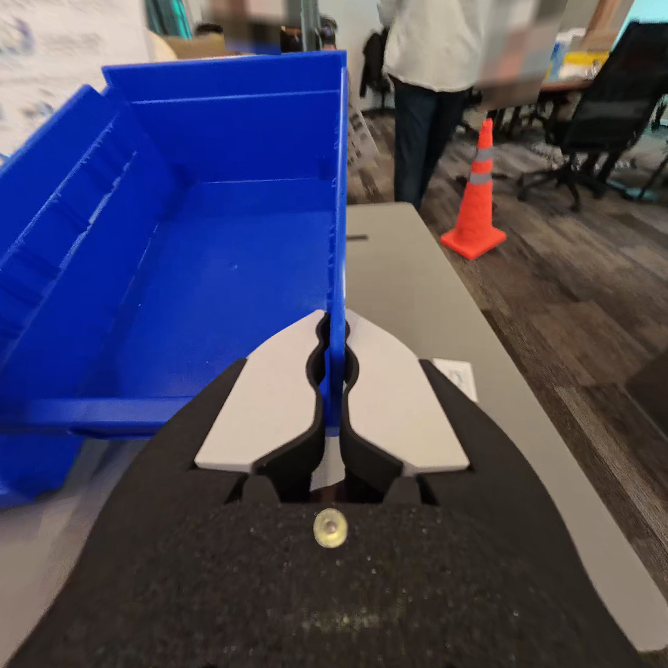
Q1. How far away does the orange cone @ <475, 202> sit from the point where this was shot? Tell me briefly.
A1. Somewhere near 64.9 in.

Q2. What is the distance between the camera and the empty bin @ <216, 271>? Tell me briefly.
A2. About 9.9 in from the camera.

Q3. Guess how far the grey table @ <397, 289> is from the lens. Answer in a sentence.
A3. It's 18.2 in away.

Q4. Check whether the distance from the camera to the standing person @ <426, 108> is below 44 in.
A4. No.

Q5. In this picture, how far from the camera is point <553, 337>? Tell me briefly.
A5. Maybe 52.2 in.

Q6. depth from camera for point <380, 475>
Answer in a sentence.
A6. It's 2.7 in away.

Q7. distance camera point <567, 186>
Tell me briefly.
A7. About 101.3 in from the camera.

